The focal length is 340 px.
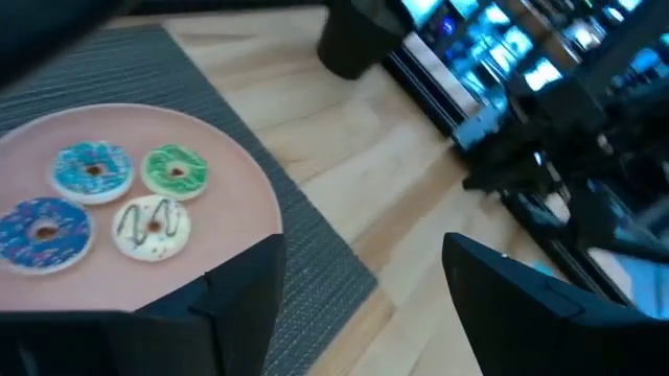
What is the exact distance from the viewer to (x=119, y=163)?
9.72 inches

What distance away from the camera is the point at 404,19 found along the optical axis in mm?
474

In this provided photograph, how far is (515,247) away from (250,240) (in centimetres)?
40.0

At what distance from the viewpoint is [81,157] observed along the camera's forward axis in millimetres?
236

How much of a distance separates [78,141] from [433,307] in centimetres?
35.0

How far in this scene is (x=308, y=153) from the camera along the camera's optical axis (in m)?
0.380

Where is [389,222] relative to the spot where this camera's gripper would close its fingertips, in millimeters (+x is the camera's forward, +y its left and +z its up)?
(279, -50, -17)

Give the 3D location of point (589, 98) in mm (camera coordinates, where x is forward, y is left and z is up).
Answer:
(273, -206, 76)

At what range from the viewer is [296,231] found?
0.321 meters

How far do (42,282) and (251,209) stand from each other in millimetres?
143

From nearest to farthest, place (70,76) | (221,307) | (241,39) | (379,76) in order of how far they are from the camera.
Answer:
(221,307), (70,76), (241,39), (379,76)

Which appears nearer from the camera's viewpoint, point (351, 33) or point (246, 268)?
point (246, 268)

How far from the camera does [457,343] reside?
352 mm

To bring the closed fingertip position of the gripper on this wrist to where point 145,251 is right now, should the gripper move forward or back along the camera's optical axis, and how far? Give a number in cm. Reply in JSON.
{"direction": "forward", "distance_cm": 11.7}

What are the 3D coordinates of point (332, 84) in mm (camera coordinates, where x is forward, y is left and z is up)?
(469, 6, 150)

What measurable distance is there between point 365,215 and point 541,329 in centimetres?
31.4

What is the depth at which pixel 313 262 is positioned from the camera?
1.027ft

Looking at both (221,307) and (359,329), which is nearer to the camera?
(221,307)

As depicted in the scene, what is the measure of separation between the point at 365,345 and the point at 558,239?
39.0 centimetres

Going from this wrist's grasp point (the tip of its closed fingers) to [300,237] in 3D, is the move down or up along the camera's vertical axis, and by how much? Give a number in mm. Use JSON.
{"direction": "down", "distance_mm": 24}

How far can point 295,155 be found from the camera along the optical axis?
368 millimetres

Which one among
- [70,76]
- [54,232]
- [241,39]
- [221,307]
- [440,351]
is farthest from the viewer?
[241,39]

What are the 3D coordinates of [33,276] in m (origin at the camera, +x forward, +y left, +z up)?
(0.201, 0.182, -0.051)

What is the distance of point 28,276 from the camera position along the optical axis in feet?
0.654

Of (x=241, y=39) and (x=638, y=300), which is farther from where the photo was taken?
(x=638, y=300)

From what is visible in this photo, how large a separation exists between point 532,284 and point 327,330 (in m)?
0.244

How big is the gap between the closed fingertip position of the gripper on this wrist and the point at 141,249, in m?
0.184
